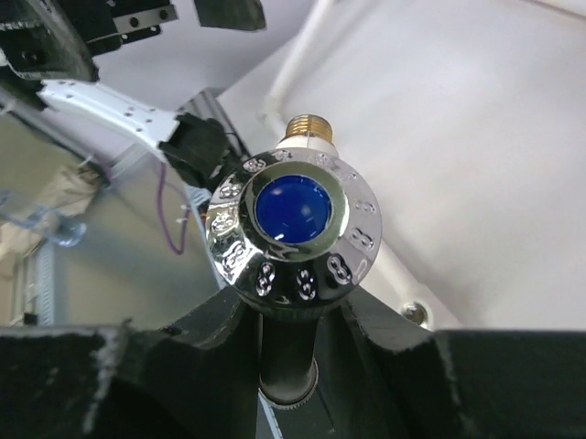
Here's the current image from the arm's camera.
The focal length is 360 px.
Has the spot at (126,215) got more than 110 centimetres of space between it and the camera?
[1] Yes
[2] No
[2]

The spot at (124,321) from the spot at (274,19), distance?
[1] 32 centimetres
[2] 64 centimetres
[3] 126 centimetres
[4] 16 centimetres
[2]

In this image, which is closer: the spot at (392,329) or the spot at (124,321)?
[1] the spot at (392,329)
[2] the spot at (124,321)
[1]

